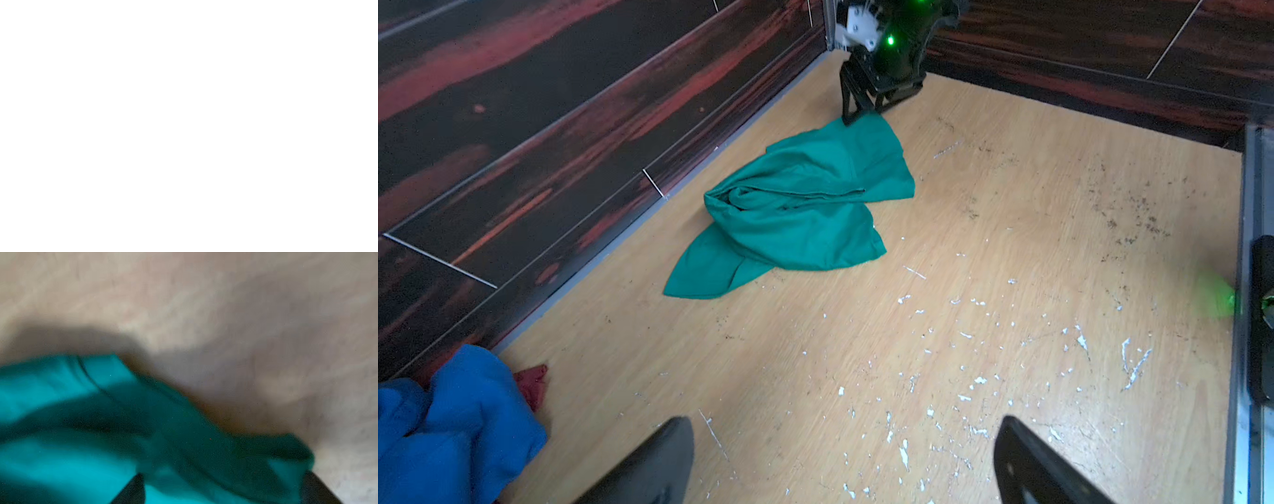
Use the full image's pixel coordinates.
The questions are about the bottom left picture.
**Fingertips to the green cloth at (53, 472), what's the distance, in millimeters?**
90 mm

